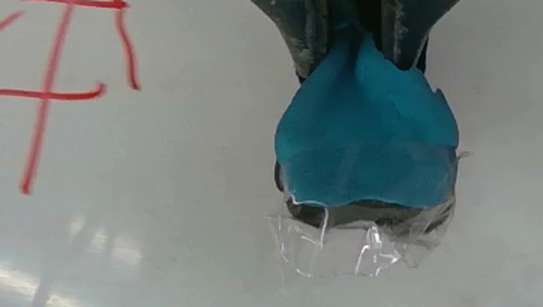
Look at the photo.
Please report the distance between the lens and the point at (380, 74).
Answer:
0.126 m
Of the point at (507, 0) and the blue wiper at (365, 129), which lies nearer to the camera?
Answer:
The blue wiper at (365, 129)
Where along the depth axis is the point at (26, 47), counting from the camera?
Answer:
0.186 m
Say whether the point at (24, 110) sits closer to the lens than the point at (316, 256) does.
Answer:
No
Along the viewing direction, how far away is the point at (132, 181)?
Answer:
0.172 m
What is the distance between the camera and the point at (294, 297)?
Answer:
0.161 m
